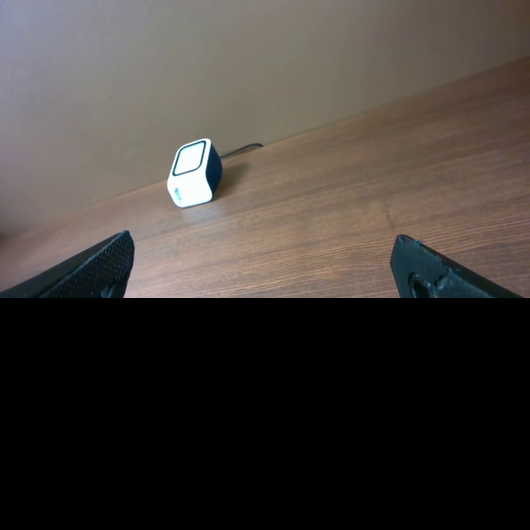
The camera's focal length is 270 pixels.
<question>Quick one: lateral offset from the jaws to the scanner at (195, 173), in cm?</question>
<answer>13.1cm left</answer>
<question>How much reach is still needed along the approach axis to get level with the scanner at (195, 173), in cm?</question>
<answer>37.1cm</answer>
